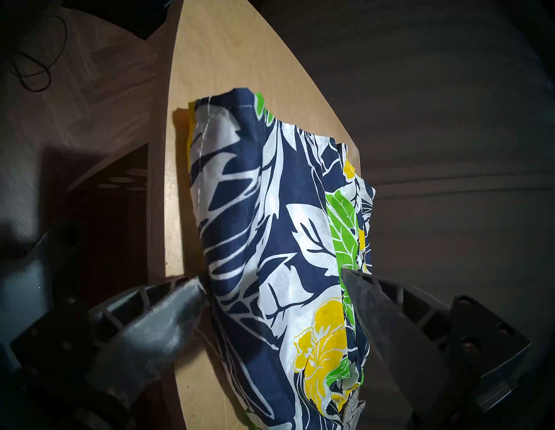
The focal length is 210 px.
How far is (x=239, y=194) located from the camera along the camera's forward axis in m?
0.091

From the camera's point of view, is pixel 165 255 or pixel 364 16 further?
pixel 364 16

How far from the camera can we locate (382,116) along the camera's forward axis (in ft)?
3.415

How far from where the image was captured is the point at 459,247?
2.829 ft

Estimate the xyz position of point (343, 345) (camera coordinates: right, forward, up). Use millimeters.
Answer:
(97, 269, -179)

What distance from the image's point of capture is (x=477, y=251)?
818mm

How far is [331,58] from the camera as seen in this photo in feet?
3.863

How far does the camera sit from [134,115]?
0.745 m

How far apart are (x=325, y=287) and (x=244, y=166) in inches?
7.09

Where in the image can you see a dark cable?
(33,69)

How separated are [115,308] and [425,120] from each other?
4.220 feet

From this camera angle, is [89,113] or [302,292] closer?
[302,292]

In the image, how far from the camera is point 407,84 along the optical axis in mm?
966

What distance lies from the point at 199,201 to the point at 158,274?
4.2 cm

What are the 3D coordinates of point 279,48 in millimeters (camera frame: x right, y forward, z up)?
(7, 208, 178)

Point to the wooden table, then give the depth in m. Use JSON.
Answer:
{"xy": [209, 59], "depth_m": 0.125}

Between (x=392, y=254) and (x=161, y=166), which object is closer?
(x=161, y=166)

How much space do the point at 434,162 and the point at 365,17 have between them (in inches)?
39.26

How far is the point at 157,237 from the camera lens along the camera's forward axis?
0.325 ft

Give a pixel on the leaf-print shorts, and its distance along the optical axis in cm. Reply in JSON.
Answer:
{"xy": [270, 239], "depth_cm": 17.2}
